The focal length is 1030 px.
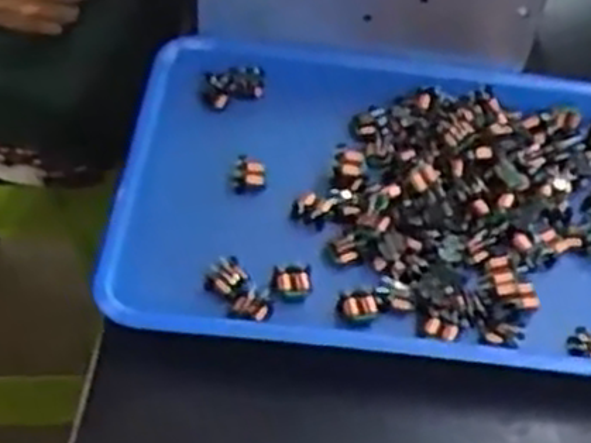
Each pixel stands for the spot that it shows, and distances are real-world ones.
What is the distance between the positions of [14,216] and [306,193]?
18.30 inches

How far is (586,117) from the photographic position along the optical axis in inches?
28.29

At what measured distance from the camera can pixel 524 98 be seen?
0.725 metres

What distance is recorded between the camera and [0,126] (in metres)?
0.932

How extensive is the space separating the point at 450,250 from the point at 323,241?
77mm

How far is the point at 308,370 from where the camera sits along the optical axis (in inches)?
22.33

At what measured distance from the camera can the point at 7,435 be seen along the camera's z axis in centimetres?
119.0

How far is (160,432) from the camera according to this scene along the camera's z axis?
0.537 metres

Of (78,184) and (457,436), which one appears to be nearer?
(457,436)

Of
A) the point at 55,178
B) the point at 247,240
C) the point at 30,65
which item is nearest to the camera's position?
the point at 247,240

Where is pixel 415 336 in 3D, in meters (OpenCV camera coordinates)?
(0.067, 0.064, 0.570)

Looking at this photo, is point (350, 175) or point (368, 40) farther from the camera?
point (368, 40)

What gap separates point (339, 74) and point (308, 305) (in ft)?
0.662

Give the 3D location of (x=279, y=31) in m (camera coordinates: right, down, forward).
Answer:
(-0.010, -0.130, 0.720)

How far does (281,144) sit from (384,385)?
19.2 cm

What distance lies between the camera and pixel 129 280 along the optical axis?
0.578 meters

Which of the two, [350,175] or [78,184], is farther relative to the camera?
[78,184]

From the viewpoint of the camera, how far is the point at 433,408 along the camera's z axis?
565mm

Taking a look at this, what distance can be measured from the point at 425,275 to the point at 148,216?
0.167 m

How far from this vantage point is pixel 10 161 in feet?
3.157

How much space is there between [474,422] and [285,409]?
104 millimetres

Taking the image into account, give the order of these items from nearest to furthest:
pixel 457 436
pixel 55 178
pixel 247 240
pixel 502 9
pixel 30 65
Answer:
pixel 457 436 < pixel 247 240 < pixel 502 9 < pixel 30 65 < pixel 55 178

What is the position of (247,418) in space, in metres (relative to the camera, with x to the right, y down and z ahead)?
(-0.025, 0.105, 0.547)
